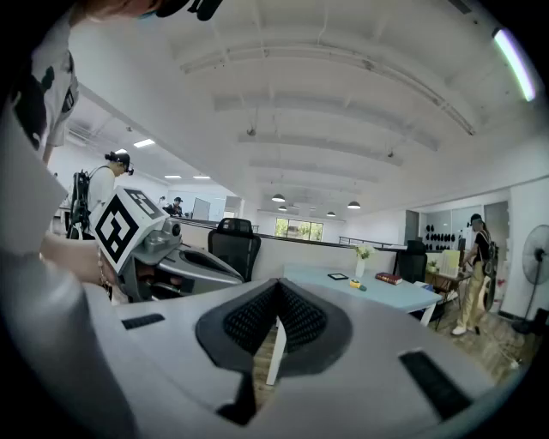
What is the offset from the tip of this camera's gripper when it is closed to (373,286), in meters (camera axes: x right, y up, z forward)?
(0.737, -0.492, 0.684)

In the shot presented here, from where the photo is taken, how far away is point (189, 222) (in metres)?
1.39

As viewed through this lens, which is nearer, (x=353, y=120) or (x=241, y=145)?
(x=353, y=120)

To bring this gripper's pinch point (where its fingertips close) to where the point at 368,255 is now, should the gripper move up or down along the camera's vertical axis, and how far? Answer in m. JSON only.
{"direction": "down", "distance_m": 0.296}

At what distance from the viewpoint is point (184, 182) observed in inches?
195.84

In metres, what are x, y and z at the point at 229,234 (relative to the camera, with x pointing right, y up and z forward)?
(-0.486, -0.183, 1.228)

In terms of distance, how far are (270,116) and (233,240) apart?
9.857ft

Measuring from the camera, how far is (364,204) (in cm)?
532.0

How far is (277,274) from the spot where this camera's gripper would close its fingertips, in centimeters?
135.4

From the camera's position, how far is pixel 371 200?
4846 mm

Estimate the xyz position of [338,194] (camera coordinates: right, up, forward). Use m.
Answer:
(2.939, 1.075, 5.995)

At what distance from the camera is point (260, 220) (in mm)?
6576

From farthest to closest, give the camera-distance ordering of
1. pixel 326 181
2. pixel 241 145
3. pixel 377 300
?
pixel 326 181, pixel 241 145, pixel 377 300

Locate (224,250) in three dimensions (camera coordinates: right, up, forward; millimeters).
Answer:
(-520, -334, 1164)

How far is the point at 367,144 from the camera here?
295.4cm

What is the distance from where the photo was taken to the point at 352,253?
50.92 inches

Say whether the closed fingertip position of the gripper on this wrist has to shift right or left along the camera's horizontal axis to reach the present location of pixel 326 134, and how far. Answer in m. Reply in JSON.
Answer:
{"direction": "right", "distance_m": 1.309}

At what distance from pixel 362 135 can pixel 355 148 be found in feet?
2.14

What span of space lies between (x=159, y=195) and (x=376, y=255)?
285.01 inches

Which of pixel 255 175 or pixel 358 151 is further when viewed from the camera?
pixel 255 175

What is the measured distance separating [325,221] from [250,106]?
5.86 meters

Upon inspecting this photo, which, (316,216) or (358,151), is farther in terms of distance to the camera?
(316,216)

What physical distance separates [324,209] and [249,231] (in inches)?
235.36

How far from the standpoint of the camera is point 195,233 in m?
1.33

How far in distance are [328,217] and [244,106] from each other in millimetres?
5955

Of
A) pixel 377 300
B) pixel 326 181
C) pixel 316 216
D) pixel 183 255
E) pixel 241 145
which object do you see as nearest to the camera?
pixel 183 255

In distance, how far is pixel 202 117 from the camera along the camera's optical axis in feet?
7.13
